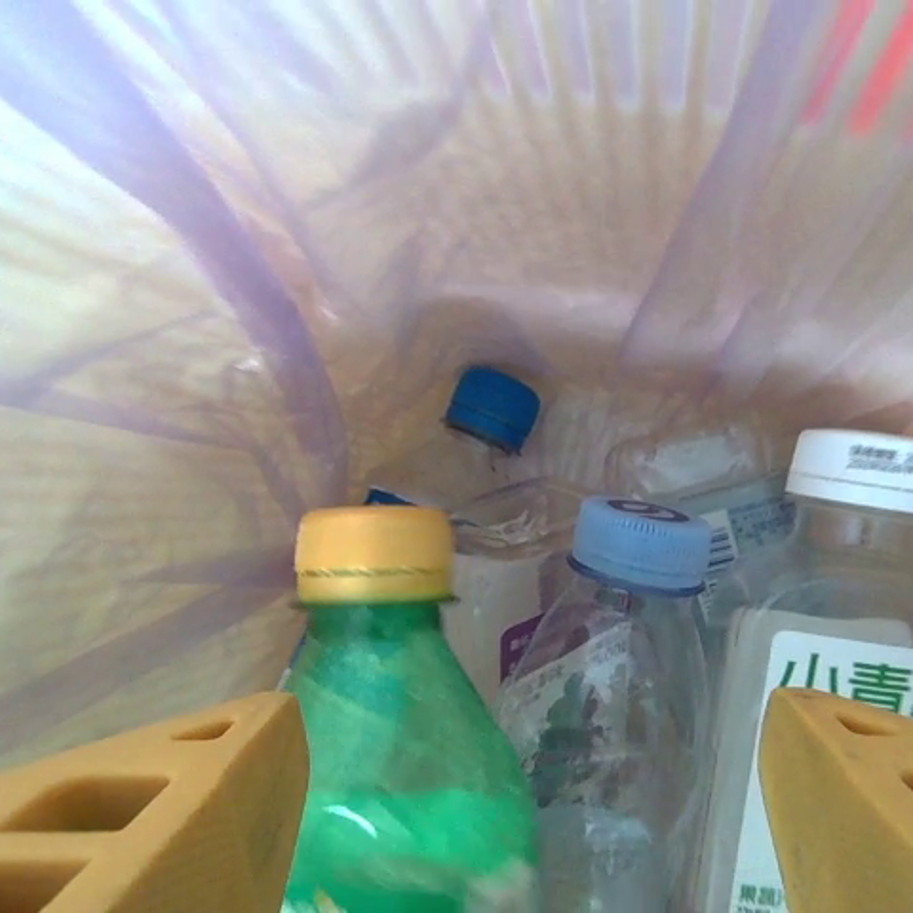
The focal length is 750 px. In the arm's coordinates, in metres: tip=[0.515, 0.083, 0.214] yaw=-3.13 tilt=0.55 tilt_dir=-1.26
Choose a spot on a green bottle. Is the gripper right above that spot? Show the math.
Green bottle: at (419, 816)
Going straight down, the gripper lands at: (600, 619)
Gap right in the picture ~ -0.022 m
Gap up in the picture ~ -0.021 m
Picture right, in the arm's axes = (cos(yaw), sin(yaw)) = (cos(-3.13), sin(-3.13)) = (-1.000, -0.012)
Picture up, in the arm's axes = (-sin(yaw), cos(yaw)) = (0.012, -1.000)
Move = gap right * picture right + gap up * picture up = -0.022 * (-1.000, -0.012) + (-0.021) * (0.012, -1.000) = (0.022, 0.021) m
Target = tip + move = (0.515, 0.083) + (0.022, 0.021) = (0.537, 0.104) m
Distance to move = sqrt(0.022**2 + 0.021**2) = 0.030 m
Lined up (within 0.02 m)? 0.030 >= 0.02, so no
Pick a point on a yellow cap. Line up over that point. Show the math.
Yellow cap: at (356, 552)
Going straight down, the gripper lands at: (600, 619)
Gap right in the picture ~ -0.036 m
Gap up in the picture ~ 0.020 m
Picture right, in the arm's axes = (cos(yaw), sin(yaw)) = (cos(-3.13), sin(-3.13)) = (-1.000, -0.012)
Picture up, in the arm's axes = (-sin(yaw), cos(yaw)) = (0.012, -1.000)
Move = gap right * picture right + gap up * picture up = -0.036 * (-1.000, -0.012) + 0.020 * (0.012, -1.000) = (0.036, -0.020) m
Target = tip + move = (0.515, 0.083) + (0.036, -0.020) = (0.551, 0.063) m
Distance to move = sqrt(0.036**2 + (-0.020)**2) = 0.041 m
Lined up to begin with (within 0.02 m)? 0.041 >= 0.02, so no
